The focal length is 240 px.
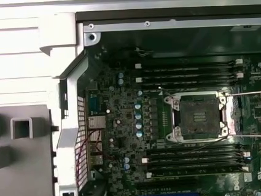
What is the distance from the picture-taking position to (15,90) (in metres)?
0.387

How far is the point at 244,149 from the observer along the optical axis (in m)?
0.341

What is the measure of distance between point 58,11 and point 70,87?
0.215 meters

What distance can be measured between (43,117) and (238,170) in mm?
298

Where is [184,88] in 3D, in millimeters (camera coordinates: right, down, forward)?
(80, -13, 359)

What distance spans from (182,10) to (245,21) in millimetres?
57

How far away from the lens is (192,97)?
0.357 m

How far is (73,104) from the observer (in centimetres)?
22.7

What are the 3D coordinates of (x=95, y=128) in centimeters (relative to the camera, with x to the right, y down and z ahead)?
(-4.7, 4.1, 33.0)

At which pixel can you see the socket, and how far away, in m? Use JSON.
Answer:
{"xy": [198, 117], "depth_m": 0.355}

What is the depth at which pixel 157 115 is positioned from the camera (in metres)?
0.358

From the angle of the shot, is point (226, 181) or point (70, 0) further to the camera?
point (70, 0)

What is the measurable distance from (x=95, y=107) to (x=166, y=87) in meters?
0.108

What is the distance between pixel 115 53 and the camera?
12.90 inches

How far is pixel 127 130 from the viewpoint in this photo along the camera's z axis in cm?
35.7

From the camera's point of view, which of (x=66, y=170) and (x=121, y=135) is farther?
(x=121, y=135)

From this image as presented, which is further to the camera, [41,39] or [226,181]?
[226,181]

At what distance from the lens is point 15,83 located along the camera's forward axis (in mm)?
387
